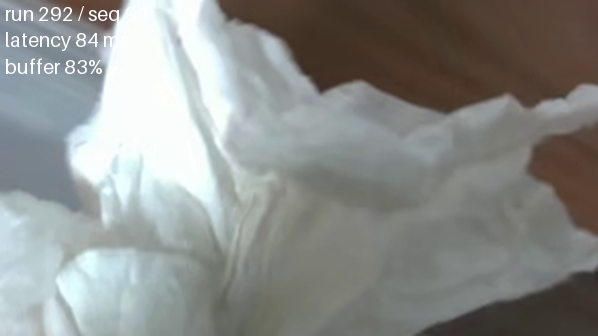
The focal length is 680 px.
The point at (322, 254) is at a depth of 11.1 centimetres.
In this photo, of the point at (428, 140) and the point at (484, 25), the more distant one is the point at (484, 25).
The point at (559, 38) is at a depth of 28.2 centimetres.
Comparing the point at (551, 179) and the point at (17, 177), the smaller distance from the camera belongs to the point at (17, 177).
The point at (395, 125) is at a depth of 11.9 centimetres.
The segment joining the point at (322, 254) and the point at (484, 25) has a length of 19.1 centimetres.
